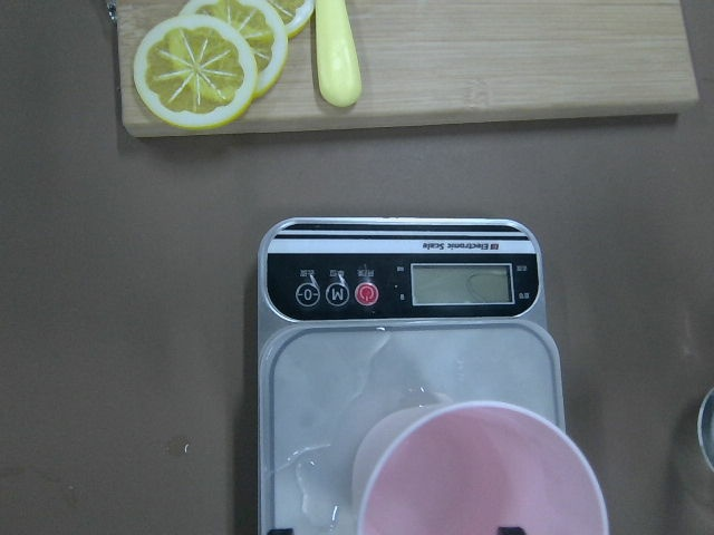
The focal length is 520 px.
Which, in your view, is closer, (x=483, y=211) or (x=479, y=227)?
(x=479, y=227)

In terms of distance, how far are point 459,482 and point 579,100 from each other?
0.219 metres

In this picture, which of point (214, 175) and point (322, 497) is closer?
point (322, 497)

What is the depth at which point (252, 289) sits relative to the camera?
0.268m

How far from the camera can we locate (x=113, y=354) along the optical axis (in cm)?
25.3

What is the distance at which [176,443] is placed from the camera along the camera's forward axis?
0.252 meters

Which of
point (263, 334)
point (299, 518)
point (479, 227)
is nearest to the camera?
point (299, 518)

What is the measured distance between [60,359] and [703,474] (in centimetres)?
35.1

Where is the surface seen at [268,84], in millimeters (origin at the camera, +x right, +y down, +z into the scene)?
(-45, -94, 261)

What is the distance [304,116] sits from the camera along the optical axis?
269mm

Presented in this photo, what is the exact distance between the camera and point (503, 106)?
0.289 meters

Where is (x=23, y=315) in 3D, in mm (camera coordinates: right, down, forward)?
(-161, 22, 250)

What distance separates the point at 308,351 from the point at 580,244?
0.175 meters

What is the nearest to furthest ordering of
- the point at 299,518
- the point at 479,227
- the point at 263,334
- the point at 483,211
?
the point at 299,518
the point at 263,334
the point at 479,227
the point at 483,211

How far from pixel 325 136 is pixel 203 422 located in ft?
0.535

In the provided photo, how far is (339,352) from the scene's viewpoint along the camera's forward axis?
235mm

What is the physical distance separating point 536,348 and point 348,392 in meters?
0.093

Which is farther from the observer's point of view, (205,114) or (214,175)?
(214,175)

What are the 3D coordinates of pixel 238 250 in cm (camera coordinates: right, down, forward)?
(-6.2, -1.1, 27.0)

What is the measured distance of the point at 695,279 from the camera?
31.1 cm

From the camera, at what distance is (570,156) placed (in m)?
0.309

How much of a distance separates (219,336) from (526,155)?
201mm

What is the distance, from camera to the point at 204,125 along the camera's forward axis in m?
0.253
